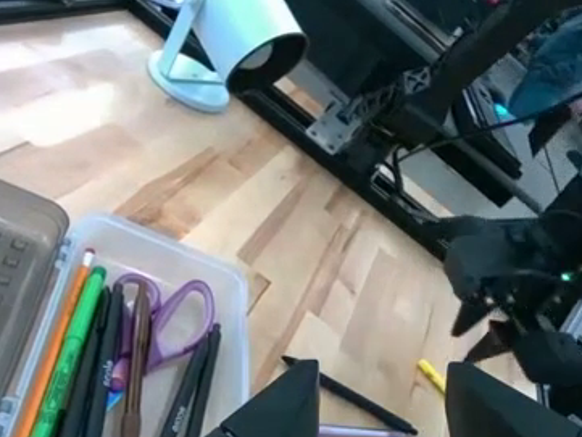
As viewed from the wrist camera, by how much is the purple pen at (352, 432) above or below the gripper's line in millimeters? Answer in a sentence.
In the wrist view, the vertical jog that puts the tool tip in line with the purple pen at (352, 432) is 211 mm down.
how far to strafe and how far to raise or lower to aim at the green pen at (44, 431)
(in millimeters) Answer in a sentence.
Pointing the fingers straight at the green pen at (44, 431) calls for a shift of 173 mm left and 115 mm down.
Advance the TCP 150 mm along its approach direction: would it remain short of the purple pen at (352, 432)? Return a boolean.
true
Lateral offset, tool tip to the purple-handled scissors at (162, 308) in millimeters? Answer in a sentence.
To line the gripper up with the purple-handled scissors at (162, 308), it needs to move 143 mm left.
